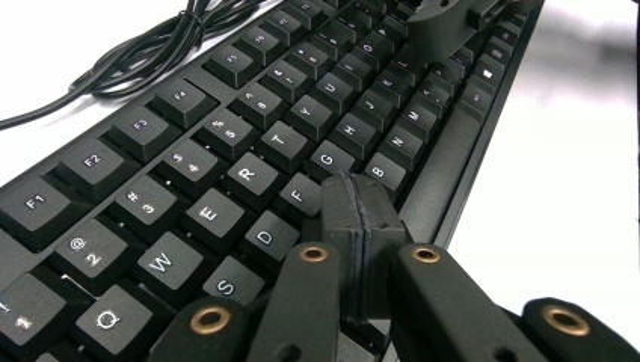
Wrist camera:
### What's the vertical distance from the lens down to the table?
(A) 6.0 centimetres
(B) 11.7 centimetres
B

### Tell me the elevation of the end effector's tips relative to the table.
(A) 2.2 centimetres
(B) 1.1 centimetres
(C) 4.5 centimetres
A

